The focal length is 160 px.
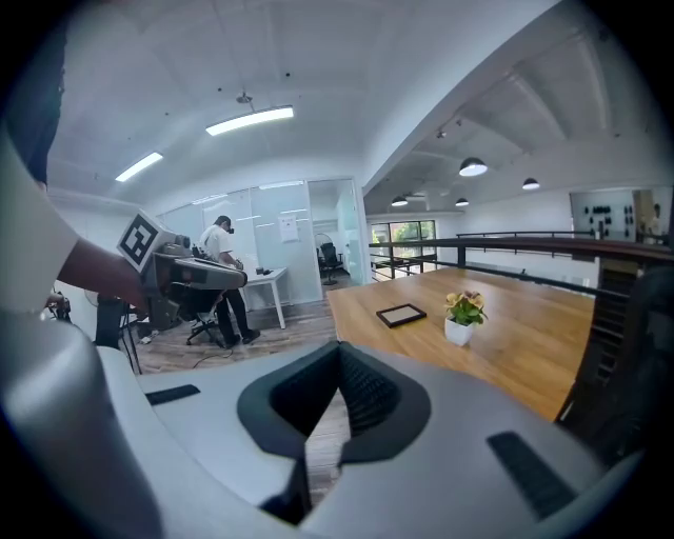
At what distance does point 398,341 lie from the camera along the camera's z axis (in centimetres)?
41.1

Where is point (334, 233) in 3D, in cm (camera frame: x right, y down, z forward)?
(-11.5, -90.9, 441.0)

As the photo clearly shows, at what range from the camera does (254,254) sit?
8.993 ft

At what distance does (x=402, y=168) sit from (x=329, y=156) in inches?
106.28

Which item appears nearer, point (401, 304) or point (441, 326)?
point (441, 326)

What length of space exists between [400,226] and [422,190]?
1.52 m

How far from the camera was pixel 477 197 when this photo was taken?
15.296 feet

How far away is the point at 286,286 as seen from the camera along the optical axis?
9.548 feet

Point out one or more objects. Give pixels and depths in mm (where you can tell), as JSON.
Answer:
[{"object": "white desk", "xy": [265, 277], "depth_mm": 2048}, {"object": "person", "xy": [218, 242]}]

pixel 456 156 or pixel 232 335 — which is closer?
pixel 232 335

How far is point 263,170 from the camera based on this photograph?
2546 millimetres

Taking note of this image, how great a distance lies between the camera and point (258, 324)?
2.25m

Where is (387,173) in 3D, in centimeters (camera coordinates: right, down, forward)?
(78.1, -148.9, 229.9)

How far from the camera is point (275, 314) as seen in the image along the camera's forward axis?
2611mm

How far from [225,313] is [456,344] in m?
2.19

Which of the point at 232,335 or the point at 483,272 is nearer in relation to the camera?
the point at 483,272

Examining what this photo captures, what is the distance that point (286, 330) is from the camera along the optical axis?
205.5 cm

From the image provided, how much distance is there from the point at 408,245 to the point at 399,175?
3835mm
